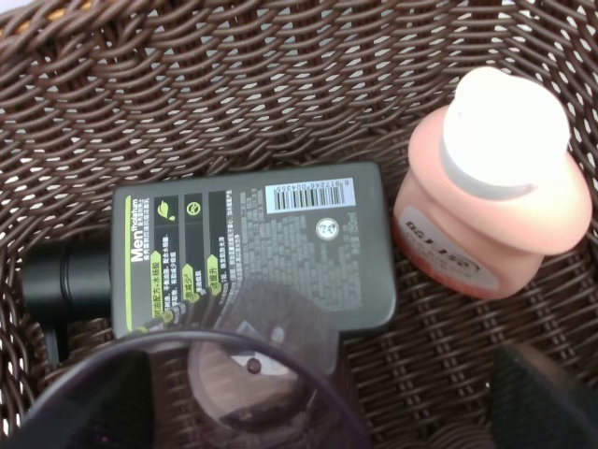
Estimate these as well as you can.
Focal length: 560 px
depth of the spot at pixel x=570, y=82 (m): 0.223
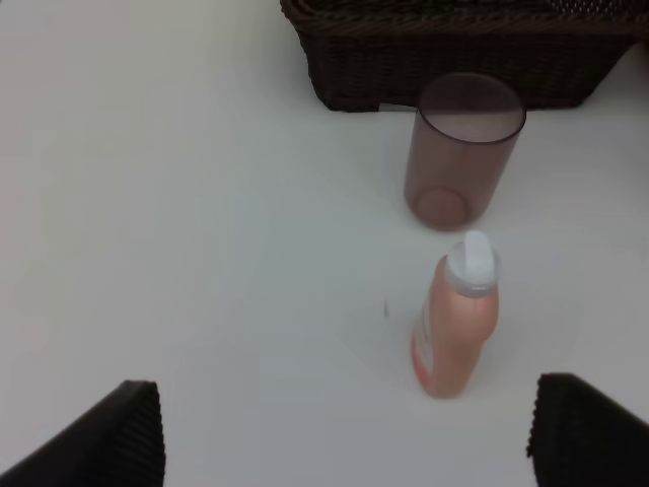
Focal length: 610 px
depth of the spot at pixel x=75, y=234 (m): 0.451
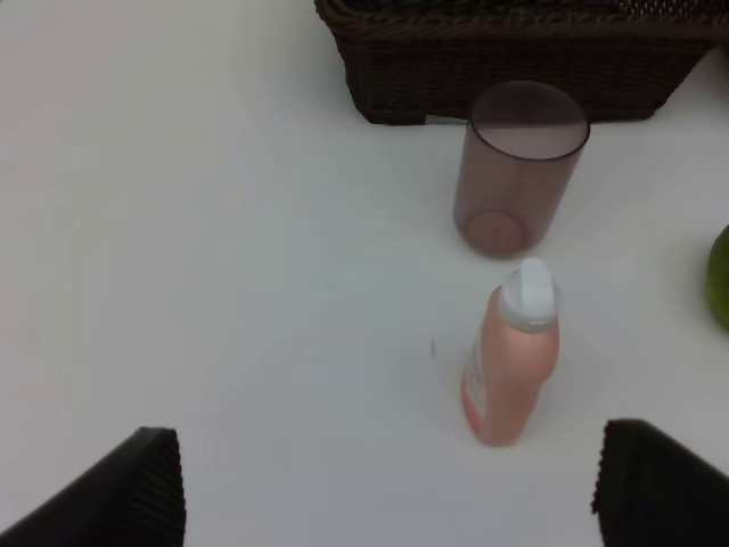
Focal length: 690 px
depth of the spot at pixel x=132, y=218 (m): 0.473
